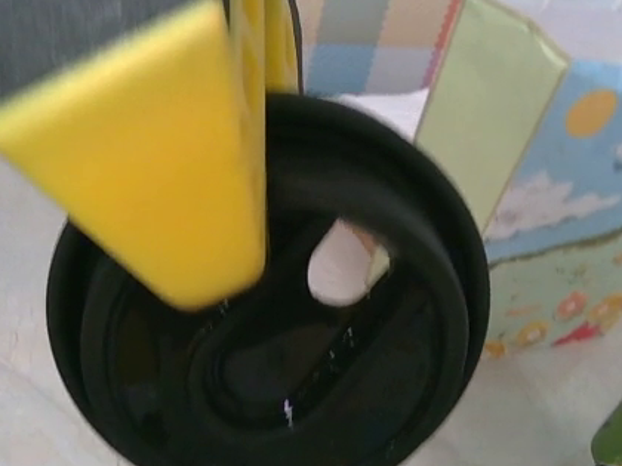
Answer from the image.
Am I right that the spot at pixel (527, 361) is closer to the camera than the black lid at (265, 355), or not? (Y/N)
N
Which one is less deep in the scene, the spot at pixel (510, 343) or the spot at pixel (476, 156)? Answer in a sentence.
The spot at pixel (476, 156) is the nearer one.
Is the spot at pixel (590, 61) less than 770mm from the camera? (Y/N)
Y
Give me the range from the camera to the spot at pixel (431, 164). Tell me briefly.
Maybe 107mm.
